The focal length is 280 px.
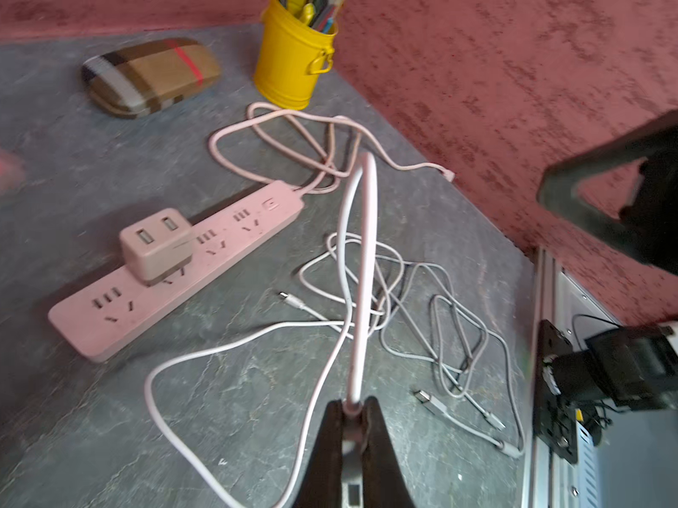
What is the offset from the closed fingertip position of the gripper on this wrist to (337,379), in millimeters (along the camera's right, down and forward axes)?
(-5, 69, 194)

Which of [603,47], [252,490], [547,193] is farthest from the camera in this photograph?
[603,47]

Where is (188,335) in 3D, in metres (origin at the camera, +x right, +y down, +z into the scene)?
(-0.128, 0.065, 0.251)

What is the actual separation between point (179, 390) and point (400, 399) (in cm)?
21.3

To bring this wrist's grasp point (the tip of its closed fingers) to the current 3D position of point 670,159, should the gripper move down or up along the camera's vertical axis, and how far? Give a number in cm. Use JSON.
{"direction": "up", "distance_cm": 8.8}

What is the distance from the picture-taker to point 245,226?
29.3 cm

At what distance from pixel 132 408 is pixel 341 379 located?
17.1 cm

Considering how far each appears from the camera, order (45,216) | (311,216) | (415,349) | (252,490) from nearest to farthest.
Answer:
(252,490) → (45,216) → (415,349) → (311,216)

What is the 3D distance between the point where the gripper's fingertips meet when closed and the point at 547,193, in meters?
0.11

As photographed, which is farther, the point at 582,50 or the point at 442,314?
the point at 582,50

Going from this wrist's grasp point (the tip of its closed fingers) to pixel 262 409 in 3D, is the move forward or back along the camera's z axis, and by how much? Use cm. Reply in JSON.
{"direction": "forward", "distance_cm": 15.3}

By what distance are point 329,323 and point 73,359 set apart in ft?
0.67

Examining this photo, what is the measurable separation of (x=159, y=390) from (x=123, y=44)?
402 millimetres

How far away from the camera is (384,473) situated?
65mm

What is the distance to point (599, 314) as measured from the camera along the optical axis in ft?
1.99

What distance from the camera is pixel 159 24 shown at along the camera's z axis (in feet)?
1.42

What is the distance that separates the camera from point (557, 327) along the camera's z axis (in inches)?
19.88

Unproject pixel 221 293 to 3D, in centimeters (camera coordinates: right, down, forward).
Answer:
(-11.2, 3.5, 27.9)

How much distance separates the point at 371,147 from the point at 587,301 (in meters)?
0.57

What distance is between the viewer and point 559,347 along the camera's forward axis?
46.8 cm

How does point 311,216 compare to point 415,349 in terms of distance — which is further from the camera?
point 311,216

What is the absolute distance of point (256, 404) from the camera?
0.816ft

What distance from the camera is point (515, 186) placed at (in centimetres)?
60.1

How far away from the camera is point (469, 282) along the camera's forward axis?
1.507 feet

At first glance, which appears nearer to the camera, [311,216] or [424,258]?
[311,216]

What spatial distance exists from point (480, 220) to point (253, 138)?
452mm

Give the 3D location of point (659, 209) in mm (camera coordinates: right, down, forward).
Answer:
(147, -19, 124)
